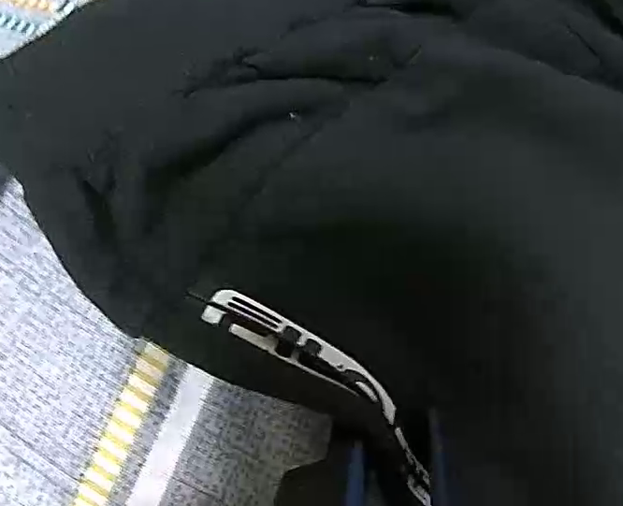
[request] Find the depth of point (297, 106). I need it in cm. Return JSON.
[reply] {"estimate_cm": 13.9}
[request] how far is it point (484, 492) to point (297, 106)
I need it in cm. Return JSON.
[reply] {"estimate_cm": 9.7}
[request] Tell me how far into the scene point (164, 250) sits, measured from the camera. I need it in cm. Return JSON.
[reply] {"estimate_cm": 12.6}
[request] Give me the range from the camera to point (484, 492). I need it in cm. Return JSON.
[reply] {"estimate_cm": 8.5}
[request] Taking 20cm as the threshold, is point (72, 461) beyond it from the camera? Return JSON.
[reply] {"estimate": false}
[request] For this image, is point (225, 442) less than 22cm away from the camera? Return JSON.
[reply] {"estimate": true}
